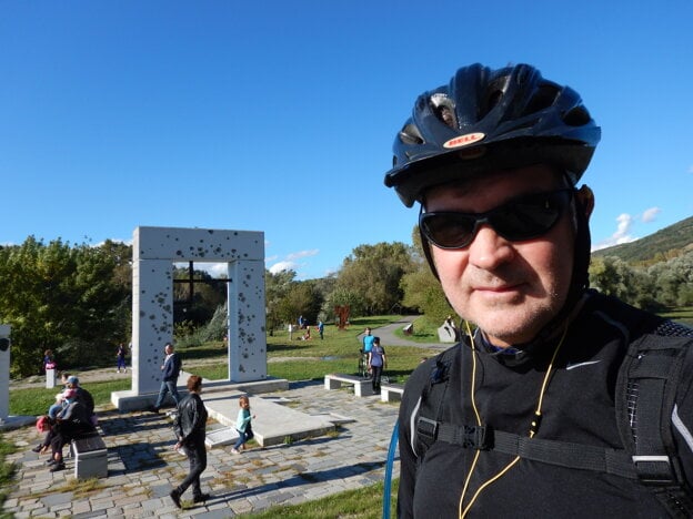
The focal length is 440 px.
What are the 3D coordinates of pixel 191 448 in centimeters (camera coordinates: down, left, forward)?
(280, 229, 648)

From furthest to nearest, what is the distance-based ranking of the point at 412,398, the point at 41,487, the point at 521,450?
the point at 41,487
the point at 412,398
the point at 521,450

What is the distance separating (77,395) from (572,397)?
9944mm

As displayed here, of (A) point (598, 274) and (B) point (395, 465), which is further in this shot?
(A) point (598, 274)

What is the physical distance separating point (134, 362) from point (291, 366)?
8699 mm

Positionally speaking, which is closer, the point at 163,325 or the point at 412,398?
the point at 412,398

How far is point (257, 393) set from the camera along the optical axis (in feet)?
47.1

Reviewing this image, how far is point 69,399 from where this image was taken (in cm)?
875

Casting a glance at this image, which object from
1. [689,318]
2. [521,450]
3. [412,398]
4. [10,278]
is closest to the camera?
[521,450]

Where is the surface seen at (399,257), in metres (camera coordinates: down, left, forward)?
(-0.24, -7.92, 65.74)

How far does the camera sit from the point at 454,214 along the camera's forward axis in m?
1.43

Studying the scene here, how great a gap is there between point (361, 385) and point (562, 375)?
1282cm

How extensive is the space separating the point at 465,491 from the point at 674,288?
2080 inches

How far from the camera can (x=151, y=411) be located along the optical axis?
12523 millimetres

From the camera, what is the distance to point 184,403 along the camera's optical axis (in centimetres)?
673

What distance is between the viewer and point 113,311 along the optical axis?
30.8 metres

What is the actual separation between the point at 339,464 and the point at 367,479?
853mm

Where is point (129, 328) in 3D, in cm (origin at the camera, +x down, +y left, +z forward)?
(495, 1548, 3129)

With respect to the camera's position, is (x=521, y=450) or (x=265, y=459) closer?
(x=521, y=450)

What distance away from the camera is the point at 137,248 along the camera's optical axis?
1326 centimetres

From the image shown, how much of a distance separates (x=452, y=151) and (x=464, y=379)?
82cm

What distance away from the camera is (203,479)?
721 centimetres

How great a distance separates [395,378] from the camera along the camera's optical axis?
1618 cm
